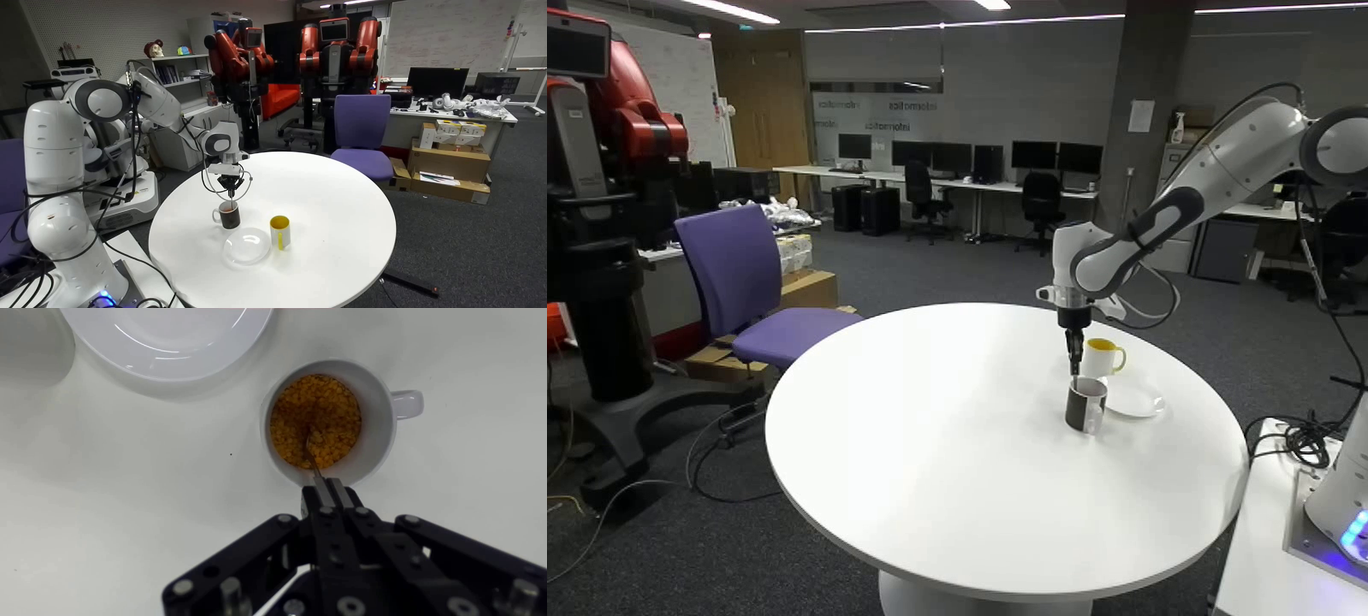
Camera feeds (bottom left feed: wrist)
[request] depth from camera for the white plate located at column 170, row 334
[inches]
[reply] around 10.2 in
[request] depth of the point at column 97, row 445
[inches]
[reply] around 11.0 in
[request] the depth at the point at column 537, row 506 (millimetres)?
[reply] around 316 mm
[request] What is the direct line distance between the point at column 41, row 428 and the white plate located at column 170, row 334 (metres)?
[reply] around 0.151 m
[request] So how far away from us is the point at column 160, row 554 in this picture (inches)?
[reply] around 12.0 in
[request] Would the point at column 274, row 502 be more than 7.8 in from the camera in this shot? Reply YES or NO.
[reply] YES
